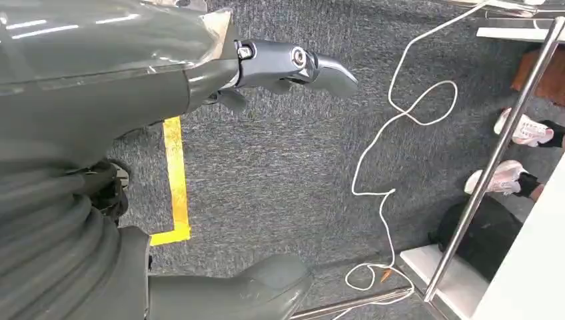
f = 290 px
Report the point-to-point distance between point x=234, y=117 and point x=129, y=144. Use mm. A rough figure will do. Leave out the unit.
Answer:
184
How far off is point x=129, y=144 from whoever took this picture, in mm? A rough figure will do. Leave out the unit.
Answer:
487
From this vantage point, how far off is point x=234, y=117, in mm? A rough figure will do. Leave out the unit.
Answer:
537
